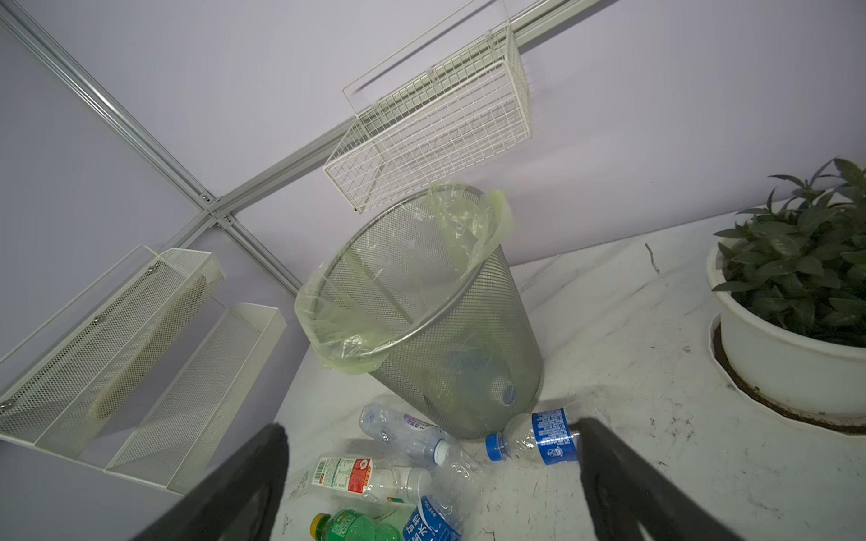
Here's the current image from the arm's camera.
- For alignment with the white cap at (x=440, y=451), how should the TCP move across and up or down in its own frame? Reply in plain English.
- 2.2 centimetres to the right and 34.2 centimetres down, roughly.
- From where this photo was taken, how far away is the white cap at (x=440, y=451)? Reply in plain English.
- It's roughly 44.2 centimetres from the lens.
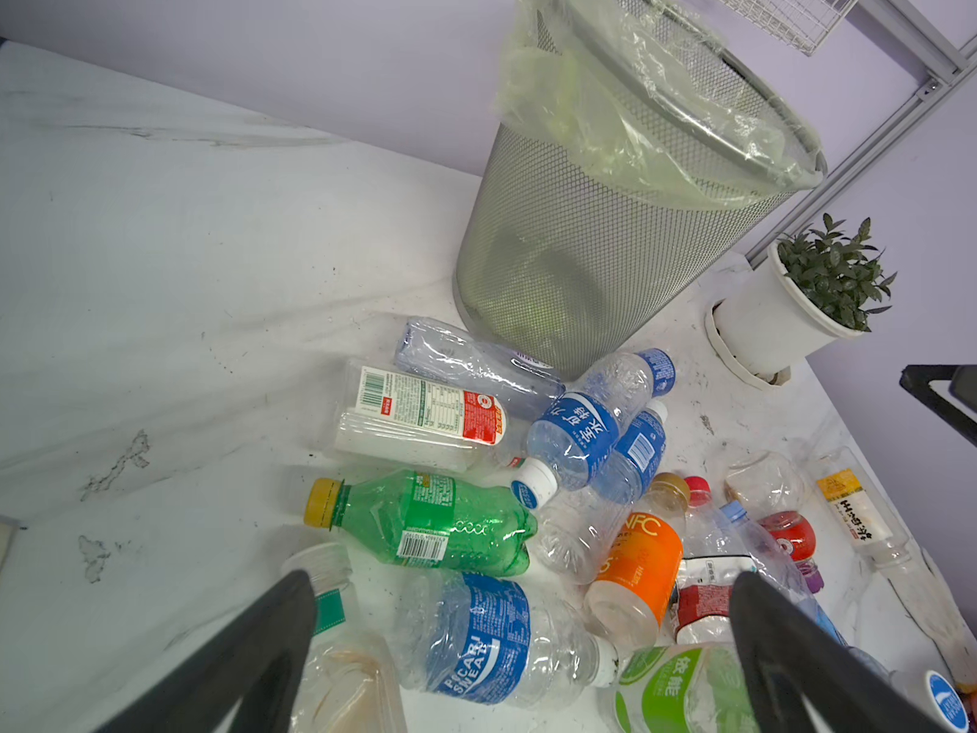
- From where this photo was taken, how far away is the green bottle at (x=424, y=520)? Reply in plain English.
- It's roughly 27.7 centimetres from the lens.
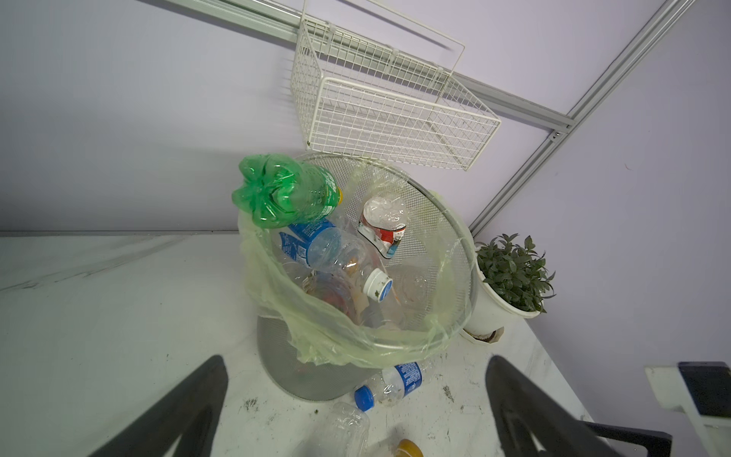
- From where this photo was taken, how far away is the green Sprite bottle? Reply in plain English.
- It's roughly 20.9 centimetres from the lens.
